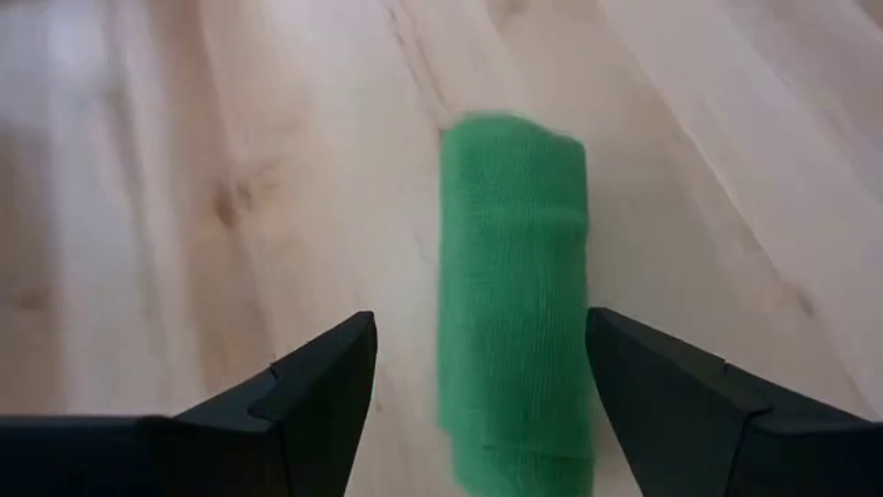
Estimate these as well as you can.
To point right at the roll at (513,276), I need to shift 1 cm to the right and 1 cm up.
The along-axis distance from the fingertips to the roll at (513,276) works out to 2 cm.
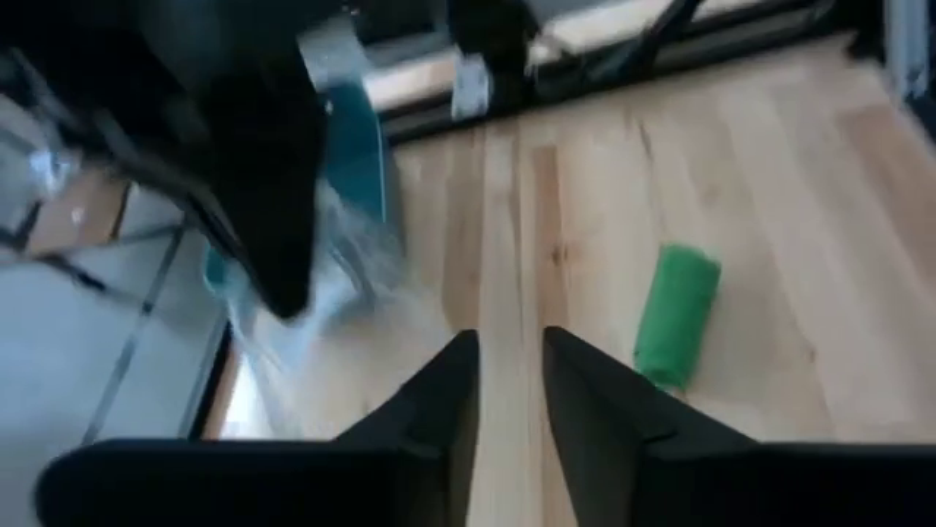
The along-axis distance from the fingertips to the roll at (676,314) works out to 24 cm.
